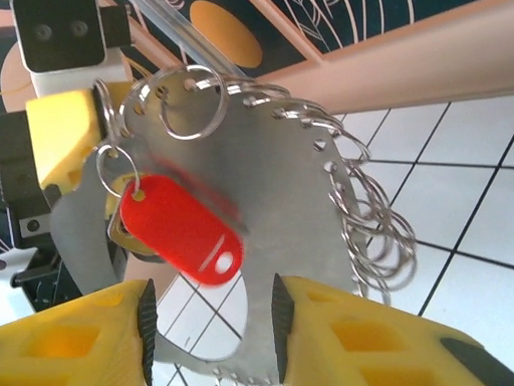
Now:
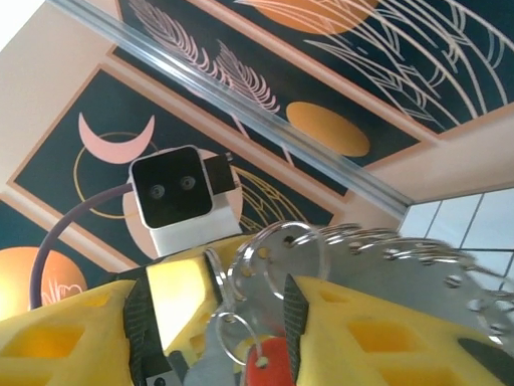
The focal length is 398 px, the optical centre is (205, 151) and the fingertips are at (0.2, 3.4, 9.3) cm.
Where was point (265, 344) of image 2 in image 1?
[144, 179]
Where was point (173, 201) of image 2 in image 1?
[60, 46]
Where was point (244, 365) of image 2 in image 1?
[119, 197]
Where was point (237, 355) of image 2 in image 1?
[114, 188]
